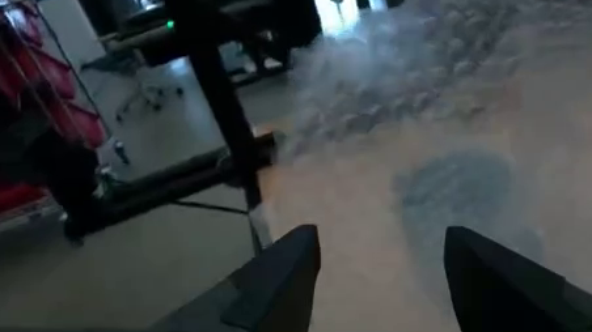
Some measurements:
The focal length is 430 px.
[INFO] measured depth of the surface at [0, 41]: 259.5 centimeters.
[INFO] the surface at [41, 92] z distance from camera: 281.2 centimeters.
[INFO] measured depth of the surface at [584, 297]: 6.5 centimeters.
[INFO] est. distance the surface at [373, 296] to the surface at [584, 297]: 31.6 centimeters.
[INFO] sensor-to-surface at [257, 201] distance: 58.1 centimeters.
[INFO] larger camera distance the surface at [373, 296] or the surface at [58, 147]: The surface at [58, 147].
[INFO] distance camera to the surface at [151, 306]: 169.8 centimeters.
